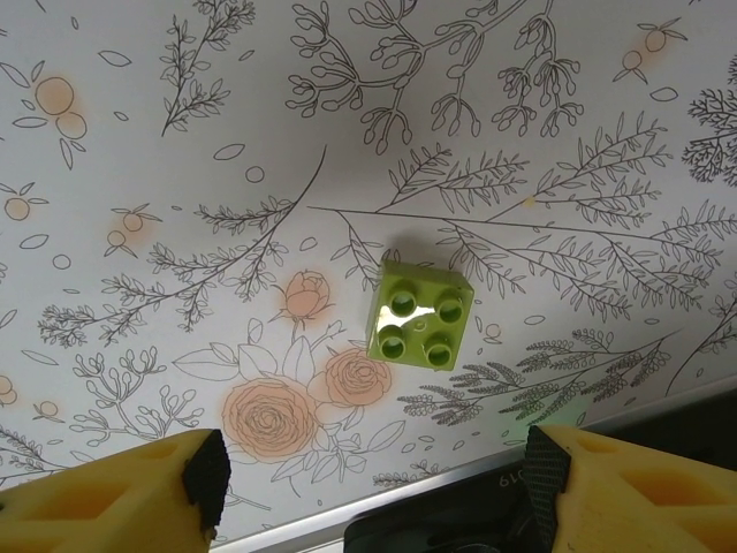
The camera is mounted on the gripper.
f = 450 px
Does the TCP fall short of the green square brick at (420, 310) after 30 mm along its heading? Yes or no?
Yes.
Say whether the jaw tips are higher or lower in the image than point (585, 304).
Lower.
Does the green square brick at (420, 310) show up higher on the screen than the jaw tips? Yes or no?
Yes.
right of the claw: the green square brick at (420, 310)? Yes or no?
Yes.
